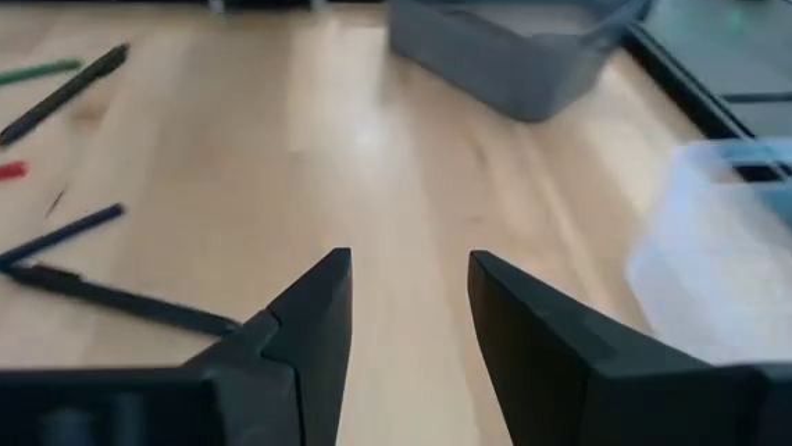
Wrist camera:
fingertips to the red stick, forward component along the tool axis only?
(a) 190 mm (b) 119 mm
Answer: (a)
By how much should the gripper move forward to bring its tips level with the translucent whitish bin at (724, 259)?
(a) 144 mm (b) 82 mm
Answer: (a)
What's the sideways correction so the jaws line up with the translucent whitish bin at (724, 259)?
(a) right by 202 mm (b) left by 202 mm
Answer: (a)
